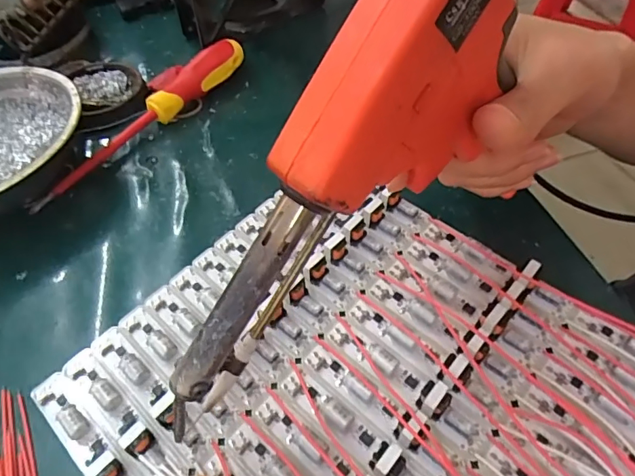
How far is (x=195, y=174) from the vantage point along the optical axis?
0.946ft

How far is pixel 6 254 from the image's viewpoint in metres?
0.254

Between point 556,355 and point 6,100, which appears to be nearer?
point 556,355

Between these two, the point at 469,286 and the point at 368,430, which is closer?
the point at 368,430

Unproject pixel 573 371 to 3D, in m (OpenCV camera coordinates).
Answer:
(0.103, 0.054, 0.212)

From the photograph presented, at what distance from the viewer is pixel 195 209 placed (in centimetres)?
27.2

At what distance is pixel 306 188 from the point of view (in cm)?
14.2

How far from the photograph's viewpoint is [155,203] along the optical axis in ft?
0.897

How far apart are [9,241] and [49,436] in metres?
0.118

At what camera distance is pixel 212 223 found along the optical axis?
266 millimetres

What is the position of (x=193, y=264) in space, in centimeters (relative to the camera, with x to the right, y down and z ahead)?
(-6.4, 1.3, 24.5)

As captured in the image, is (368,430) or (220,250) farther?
(220,250)

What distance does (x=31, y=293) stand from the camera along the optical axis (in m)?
0.239

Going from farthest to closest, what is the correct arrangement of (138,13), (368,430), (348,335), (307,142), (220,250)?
1. (138,13)
2. (220,250)
3. (348,335)
4. (368,430)
5. (307,142)

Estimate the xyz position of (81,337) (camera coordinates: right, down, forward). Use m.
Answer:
(-0.111, 0.046, 0.223)

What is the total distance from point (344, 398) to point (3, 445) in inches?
5.50

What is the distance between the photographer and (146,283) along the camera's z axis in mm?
242

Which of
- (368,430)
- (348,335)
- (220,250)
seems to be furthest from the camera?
(220,250)

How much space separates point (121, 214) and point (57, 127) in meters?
0.082

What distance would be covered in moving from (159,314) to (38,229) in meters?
0.100

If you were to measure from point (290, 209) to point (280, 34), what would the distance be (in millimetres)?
279

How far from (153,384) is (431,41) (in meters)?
0.173

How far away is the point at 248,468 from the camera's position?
0.191 m
